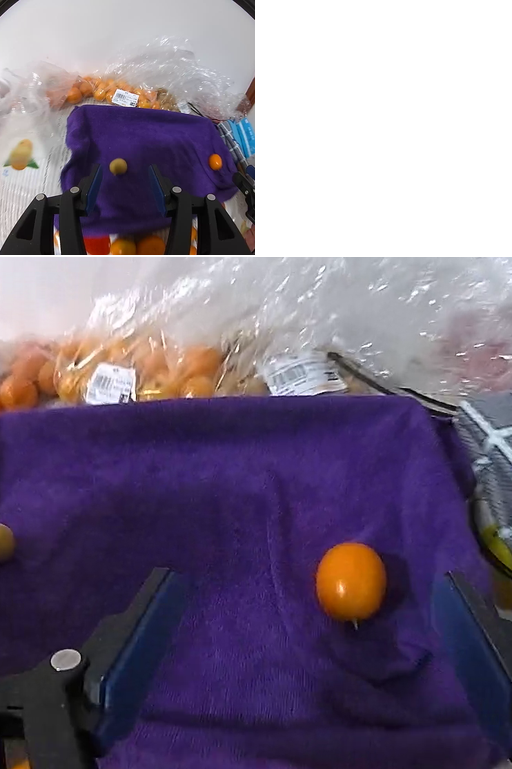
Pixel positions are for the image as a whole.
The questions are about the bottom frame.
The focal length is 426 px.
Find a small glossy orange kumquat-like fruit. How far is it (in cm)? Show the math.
Location: (351, 581)
Edges: (351, 543), (351, 622)
Size in the image = 622 - 543 = 79 px
Actual size ~ 3.5 cm
Distance = focal length * actual size / size in the image = 426 * 3.5 / 79 = 18.9 cm
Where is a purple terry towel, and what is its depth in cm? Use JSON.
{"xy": [232, 493], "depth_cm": 25.3}
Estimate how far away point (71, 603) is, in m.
0.194
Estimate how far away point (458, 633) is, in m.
0.091
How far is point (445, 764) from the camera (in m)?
0.117
